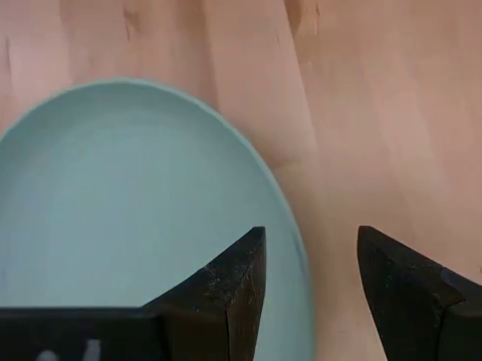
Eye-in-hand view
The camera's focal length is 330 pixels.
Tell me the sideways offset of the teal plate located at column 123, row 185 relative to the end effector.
Left by 9.9 cm.
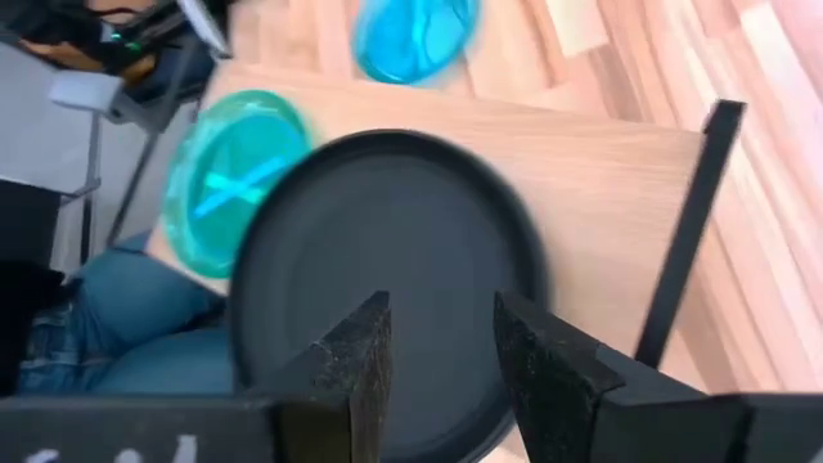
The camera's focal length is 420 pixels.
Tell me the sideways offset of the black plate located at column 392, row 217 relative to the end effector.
Left by 2.1 cm.
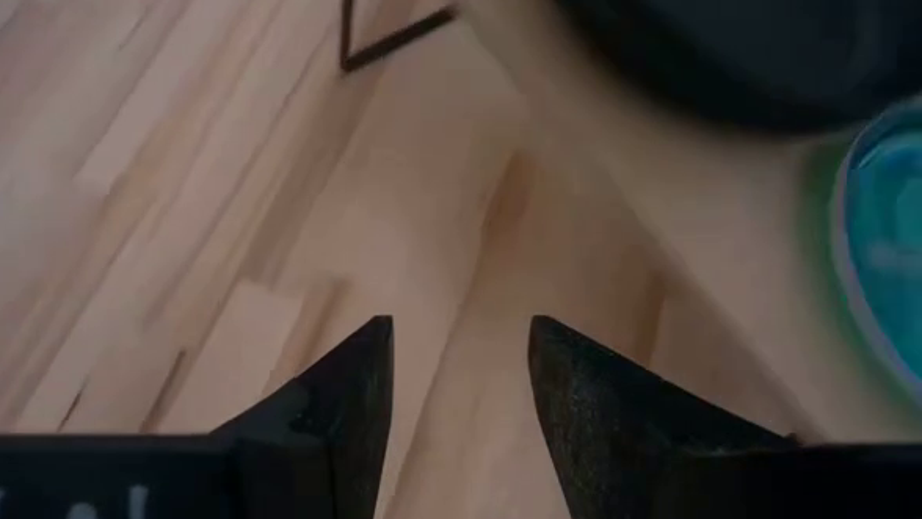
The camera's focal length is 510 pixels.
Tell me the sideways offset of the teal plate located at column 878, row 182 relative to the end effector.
Right by 19.4 cm.
